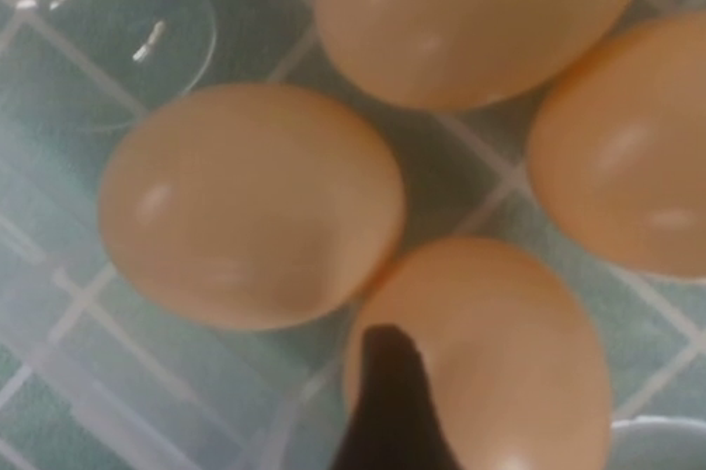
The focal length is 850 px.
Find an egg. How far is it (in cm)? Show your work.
Pixel: (511, 350)
Endpoints: (385, 279), (603, 469)
Apparent span = √((603 - 385)² + (469 - 279)²) = 289 px
Physical span ≈ 4.7 cm
Depth = focal length · physical span / apparent span = 850 · 4.7 / 289 = 13.8 cm
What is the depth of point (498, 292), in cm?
13.1
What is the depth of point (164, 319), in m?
0.179
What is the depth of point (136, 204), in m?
0.132
